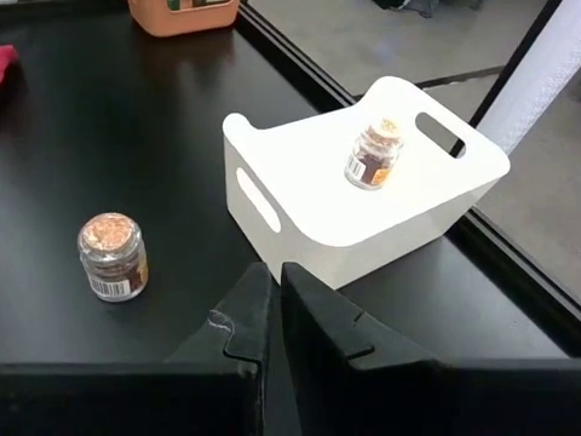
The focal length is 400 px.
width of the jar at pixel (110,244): 3.8cm
